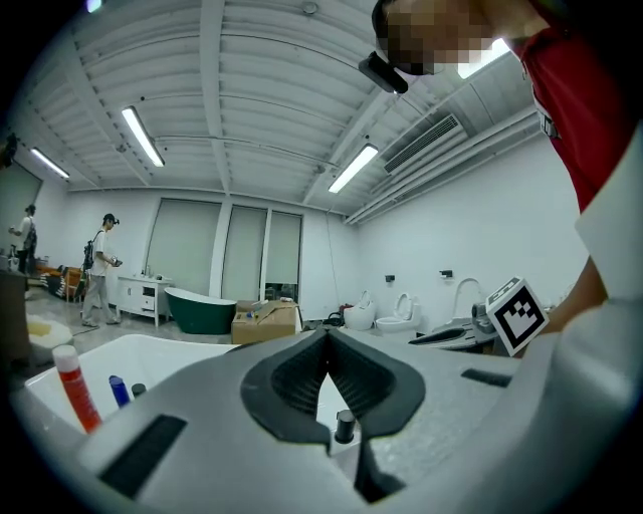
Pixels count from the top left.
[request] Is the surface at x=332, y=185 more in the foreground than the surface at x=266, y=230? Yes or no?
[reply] yes
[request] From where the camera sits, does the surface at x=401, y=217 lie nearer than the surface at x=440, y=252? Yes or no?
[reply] no
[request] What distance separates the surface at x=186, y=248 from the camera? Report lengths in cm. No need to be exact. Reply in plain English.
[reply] Estimated at 259 centimeters.
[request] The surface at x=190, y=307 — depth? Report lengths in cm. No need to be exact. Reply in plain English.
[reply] It's 188 centimeters away.
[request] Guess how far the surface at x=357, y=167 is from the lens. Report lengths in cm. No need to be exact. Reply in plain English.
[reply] Looks like 205 centimeters.
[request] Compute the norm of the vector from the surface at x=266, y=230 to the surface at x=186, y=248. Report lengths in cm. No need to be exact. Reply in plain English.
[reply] approx 183 centimeters
